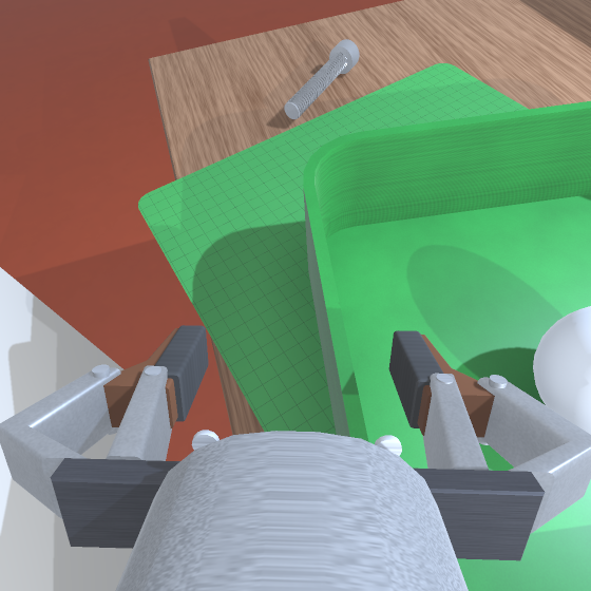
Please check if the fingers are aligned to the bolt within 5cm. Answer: no
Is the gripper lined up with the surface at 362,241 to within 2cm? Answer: no
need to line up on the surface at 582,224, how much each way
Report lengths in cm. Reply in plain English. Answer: 18.9cm to the right and 1.9cm up to line up with the surface at 582,224.
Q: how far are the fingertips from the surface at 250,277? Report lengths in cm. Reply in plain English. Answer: The fingertips are 12.3cm from the surface at 250,277.
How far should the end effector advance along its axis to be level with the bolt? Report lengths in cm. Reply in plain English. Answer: 25.8cm or so.
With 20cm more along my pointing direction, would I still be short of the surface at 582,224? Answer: no
